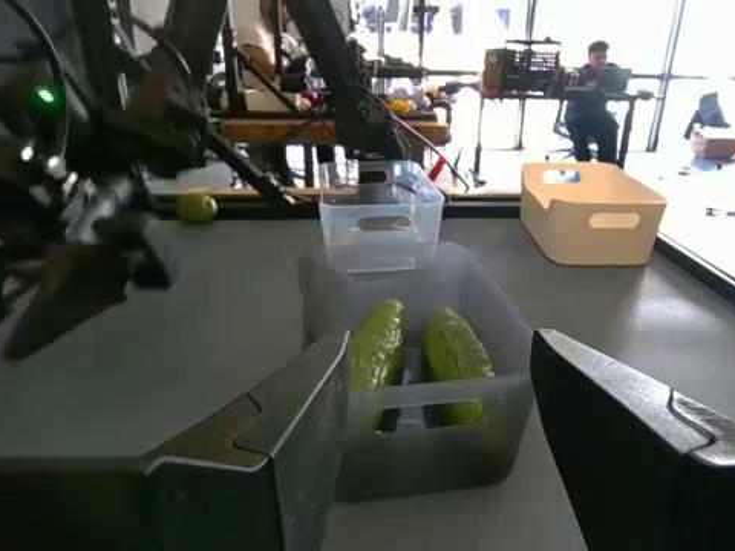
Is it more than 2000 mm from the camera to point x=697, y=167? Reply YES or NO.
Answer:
YES
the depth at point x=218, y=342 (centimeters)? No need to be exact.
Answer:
44 cm
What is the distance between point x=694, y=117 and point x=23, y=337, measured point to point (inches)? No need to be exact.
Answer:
161 in
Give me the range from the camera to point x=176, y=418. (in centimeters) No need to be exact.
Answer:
35 cm
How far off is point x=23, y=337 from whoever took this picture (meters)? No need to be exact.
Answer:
0.32 m
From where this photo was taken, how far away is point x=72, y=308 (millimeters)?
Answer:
346 mm
